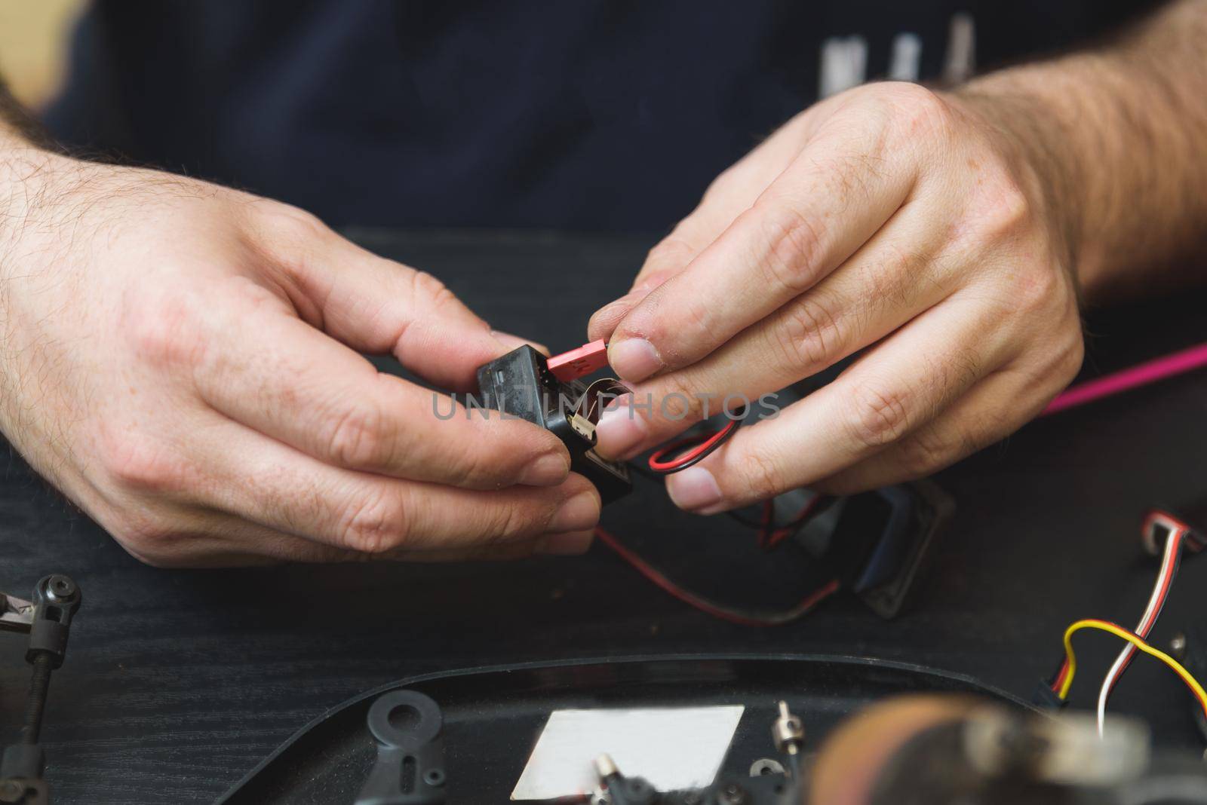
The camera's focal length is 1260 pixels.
**Question:** What is the real-world size of the black plastic electronic component at (555,411) at its longest? Give it in centimeters. Digits only.
**Answer:** 4.0

**Question:** I'd like to know the width of the black plastic part at (880,540). Give it in centimeters. Digits only.
**Answer:** 3.3

**Question:** Checking: how far is the black plastic part at (880,540) from my camera right now? Give it in centimeters. Digits only.
**Answer:** 30.3

